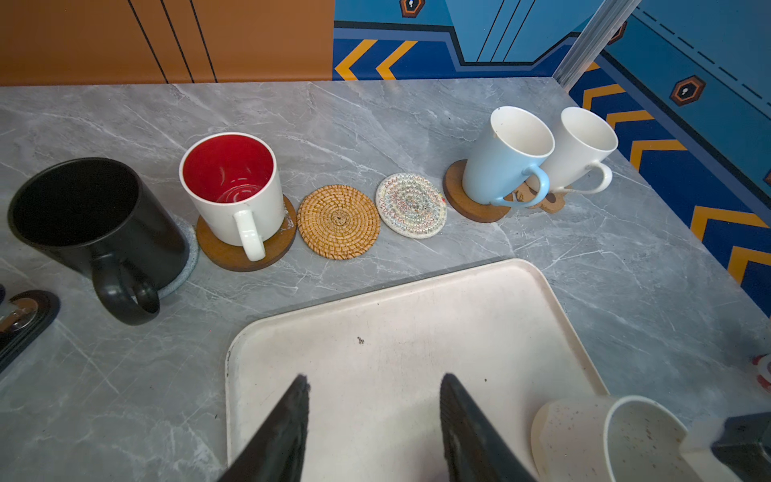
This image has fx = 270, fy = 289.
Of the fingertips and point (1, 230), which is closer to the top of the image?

point (1, 230)

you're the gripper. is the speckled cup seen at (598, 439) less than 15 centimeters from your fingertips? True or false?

false

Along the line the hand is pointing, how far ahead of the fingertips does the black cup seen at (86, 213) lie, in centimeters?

17.1 centimeters

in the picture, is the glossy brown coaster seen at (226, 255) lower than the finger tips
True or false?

false

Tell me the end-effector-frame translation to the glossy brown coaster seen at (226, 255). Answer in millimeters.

162 millimeters left; 64 millimeters down; 198 millimeters forward

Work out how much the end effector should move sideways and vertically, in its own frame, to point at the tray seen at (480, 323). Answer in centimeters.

12.7 centimeters right; 14.3 centimeters down

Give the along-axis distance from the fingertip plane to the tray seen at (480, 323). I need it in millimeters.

180 millimeters

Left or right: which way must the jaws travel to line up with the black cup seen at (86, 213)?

left

